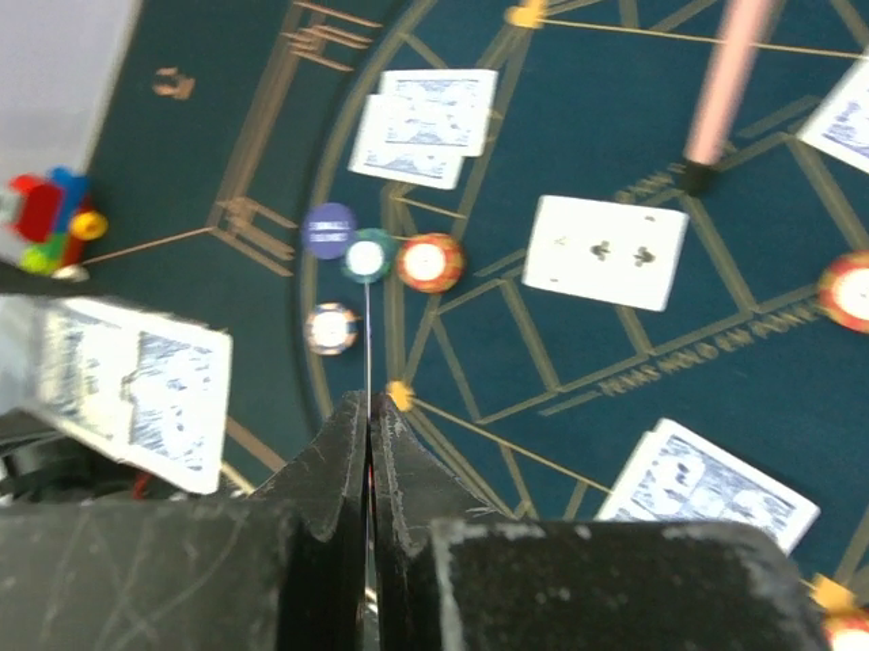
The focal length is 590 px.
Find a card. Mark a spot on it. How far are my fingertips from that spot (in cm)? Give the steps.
Where the fingertips would meet: pixel (367, 438), depth ≈ 14.8 cm
Card: pixel (606, 244), depth ≈ 39.0 cm
Forward = object depth - fingertip depth = 39.0 - 14.8 = 24.2 cm
Right of the fingertips ≈ 15.5 cm
Down from the fingertips ≈ -8.5 cm
Straight-line distance = √(forward² + right² + down²) = √(24.2² + 15.5² + (-8.5)²) = 30.0 cm
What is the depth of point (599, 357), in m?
0.39
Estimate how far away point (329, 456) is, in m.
0.10
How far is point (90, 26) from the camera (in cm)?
64.8
